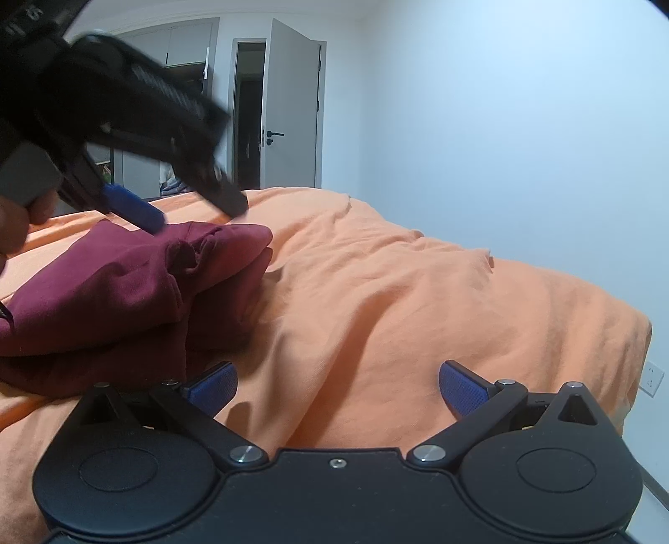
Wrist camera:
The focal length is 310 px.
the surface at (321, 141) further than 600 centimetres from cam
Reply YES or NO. NO.
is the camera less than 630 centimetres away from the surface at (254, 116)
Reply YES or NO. YES.
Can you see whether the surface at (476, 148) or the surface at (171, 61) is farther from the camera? The surface at (171, 61).
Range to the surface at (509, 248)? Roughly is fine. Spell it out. One hundred twenty-seven centimetres.
